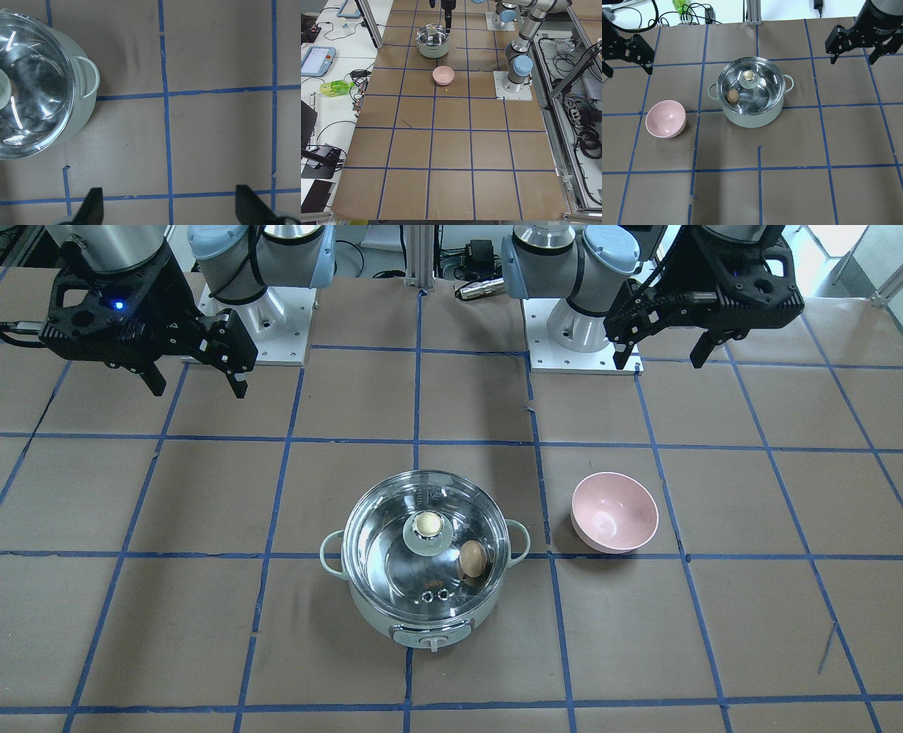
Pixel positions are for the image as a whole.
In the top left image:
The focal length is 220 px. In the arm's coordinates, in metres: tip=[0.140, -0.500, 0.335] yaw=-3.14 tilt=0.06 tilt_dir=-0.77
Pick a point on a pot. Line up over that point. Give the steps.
Pot: at (80, 117)
Spot straight below the gripper: (164, 130)
Error right in the image ≈ -0.155 m
Error up in the image ≈ 0.039 m
Image right, in the arm's axes = (cos(yaw), sin(yaw)) = (cos(-3.14), sin(-3.14)) = (-1.000, -0.002)
Image up, in the arm's axes = (-sin(yaw), cos(yaw)) = (0.002, -1.000)
Move = error right × image right + error up × image up = -0.155 × (-1.000, -0.002) + 0.039 × (0.002, -1.000) = (0.155, -0.039) m
New position = tip + move = (0.140, -0.500) + (0.155, -0.039) = (0.295, -0.539) m
Length of the move = √(0.155² + (-0.039)²) = 0.160 m
Lined up before the move (within 0.02 m)? 0.160 ≥ 0.02, so no
